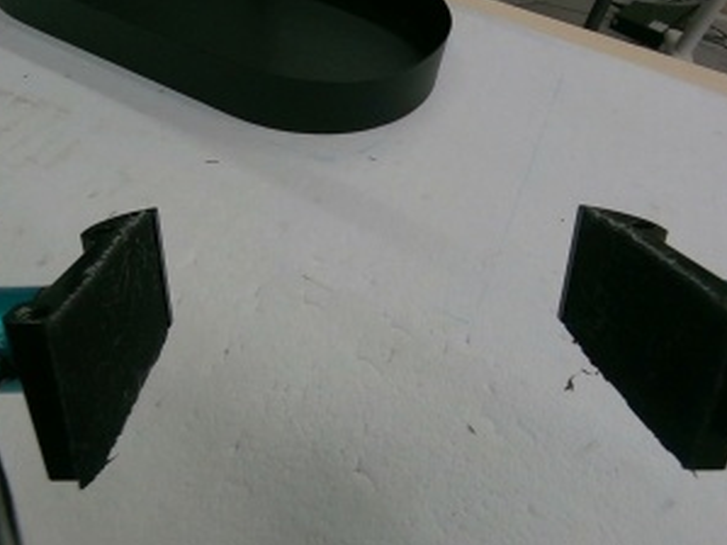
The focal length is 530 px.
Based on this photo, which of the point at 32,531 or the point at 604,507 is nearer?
the point at 32,531

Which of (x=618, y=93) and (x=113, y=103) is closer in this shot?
(x=113, y=103)

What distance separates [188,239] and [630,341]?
0.162 m

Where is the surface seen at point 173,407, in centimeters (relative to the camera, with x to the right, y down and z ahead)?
(-6.0, 4.2, 16.2)

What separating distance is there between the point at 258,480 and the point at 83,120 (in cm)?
18.9

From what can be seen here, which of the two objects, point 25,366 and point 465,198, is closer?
point 25,366

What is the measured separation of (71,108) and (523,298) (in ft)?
0.740

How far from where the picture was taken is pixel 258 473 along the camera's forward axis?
6.10 inches

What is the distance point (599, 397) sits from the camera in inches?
7.46

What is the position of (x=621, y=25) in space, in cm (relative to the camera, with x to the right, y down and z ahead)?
(87.9, -84.7, 186.3)

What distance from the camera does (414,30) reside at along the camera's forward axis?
0.325m

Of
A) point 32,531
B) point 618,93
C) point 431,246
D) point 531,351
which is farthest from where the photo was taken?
point 618,93

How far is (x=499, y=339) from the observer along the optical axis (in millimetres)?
199

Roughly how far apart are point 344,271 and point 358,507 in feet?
0.287

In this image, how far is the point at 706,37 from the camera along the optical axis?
1933 millimetres

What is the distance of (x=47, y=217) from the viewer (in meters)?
0.201

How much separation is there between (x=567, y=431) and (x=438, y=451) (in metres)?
0.045

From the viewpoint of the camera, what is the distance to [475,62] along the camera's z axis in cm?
32.6

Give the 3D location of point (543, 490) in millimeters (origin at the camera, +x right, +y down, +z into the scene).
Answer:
(55, 66, 166)

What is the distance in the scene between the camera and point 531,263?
225 millimetres

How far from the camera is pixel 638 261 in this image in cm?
9.1

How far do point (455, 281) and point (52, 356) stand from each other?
166mm

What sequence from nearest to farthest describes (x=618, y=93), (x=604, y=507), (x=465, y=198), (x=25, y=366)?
(x=25, y=366) → (x=604, y=507) → (x=465, y=198) → (x=618, y=93)
